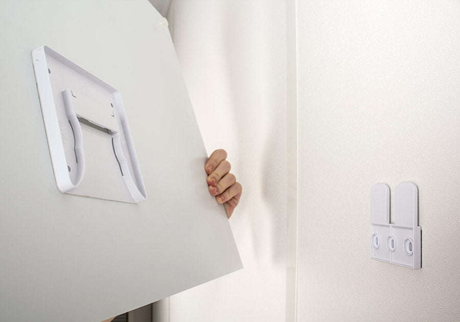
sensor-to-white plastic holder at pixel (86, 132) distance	15 inches.
